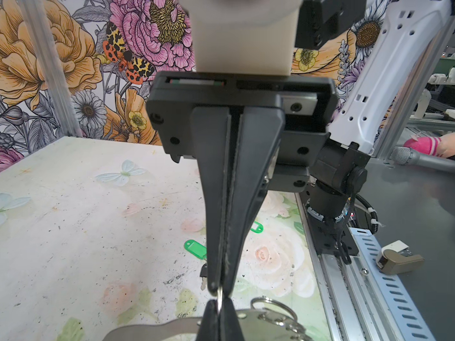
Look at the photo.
In 3D, how far are the fingertips from the green tag at (194, 247)? 288 millimeters.
